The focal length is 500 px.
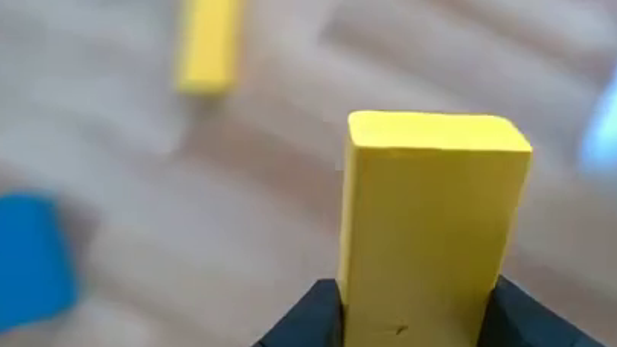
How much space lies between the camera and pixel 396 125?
0.273ft

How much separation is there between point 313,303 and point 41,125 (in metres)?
0.25

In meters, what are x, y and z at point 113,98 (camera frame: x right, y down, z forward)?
(-0.106, -0.041, 0.286)

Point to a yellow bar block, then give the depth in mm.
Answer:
(436, 229), 82 mm

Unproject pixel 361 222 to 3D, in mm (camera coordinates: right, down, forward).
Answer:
(9, 8, 82)

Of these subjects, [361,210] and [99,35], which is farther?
[99,35]

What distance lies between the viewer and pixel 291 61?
0.29 m

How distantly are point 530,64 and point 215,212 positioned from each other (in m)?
0.20

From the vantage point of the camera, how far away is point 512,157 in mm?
76

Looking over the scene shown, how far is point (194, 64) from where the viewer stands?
283mm

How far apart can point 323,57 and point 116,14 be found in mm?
117

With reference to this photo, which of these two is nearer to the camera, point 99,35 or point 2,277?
point 2,277

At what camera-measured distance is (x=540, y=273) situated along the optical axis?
27.3 centimetres

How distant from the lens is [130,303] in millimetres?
273

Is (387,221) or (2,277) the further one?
(2,277)

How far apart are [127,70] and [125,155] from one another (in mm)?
48

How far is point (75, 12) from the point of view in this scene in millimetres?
292

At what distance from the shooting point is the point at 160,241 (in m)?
0.28
